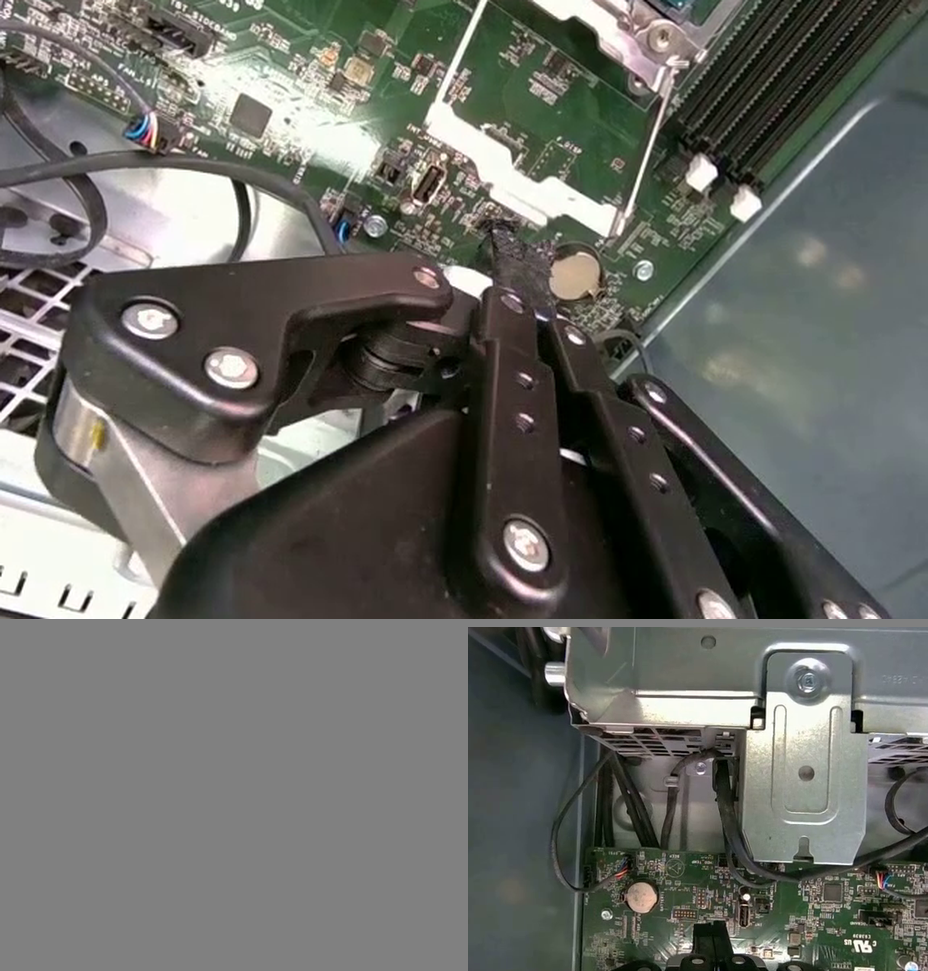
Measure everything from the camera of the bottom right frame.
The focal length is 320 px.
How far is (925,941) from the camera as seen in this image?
0.203 metres

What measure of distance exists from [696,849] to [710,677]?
0.126 m

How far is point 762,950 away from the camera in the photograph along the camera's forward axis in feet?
0.677

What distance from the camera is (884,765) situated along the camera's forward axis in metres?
0.214

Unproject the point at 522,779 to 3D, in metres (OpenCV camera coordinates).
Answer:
(-0.078, -0.009, 0.139)

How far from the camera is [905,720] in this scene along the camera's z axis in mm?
129

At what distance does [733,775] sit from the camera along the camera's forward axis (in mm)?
146

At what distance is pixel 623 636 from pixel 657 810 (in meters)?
0.131

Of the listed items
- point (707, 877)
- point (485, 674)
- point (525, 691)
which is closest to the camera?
point (485, 674)

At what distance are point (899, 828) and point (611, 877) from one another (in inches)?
6.95

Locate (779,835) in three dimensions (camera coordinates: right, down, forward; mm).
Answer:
(32, 14, 127)

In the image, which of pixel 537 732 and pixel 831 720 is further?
pixel 537 732

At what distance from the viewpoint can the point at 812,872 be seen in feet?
0.644

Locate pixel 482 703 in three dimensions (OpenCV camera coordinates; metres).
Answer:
(-0.077, -0.034, 0.112)

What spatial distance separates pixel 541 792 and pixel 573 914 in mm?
90

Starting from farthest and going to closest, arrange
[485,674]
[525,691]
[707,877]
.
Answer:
[707,877] → [525,691] → [485,674]

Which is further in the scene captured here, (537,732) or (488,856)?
(537,732)

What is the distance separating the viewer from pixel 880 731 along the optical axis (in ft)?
0.425

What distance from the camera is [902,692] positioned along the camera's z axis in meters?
0.127

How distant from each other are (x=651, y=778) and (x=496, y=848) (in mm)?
121

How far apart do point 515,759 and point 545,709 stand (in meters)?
0.035

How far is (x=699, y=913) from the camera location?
0.683ft

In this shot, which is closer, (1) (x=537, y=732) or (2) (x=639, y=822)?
(1) (x=537, y=732)
